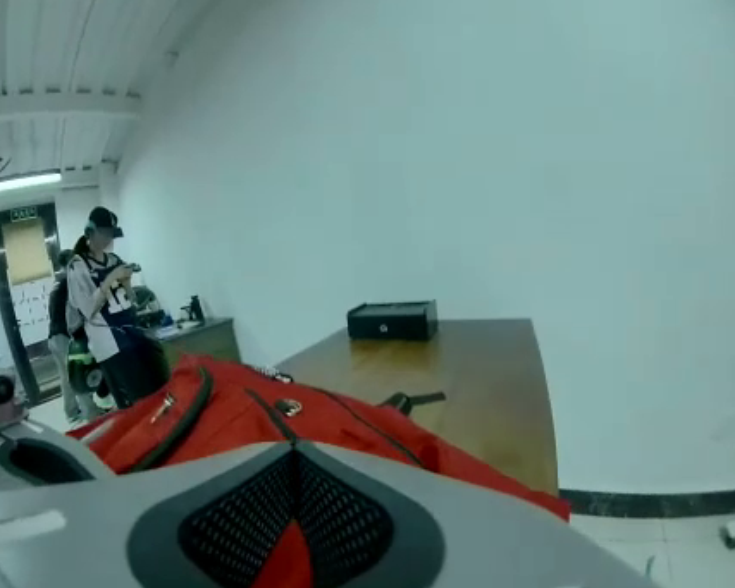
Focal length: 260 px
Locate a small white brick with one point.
can't see any small white brick
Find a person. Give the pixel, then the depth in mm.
(98,324), 945 millimetres
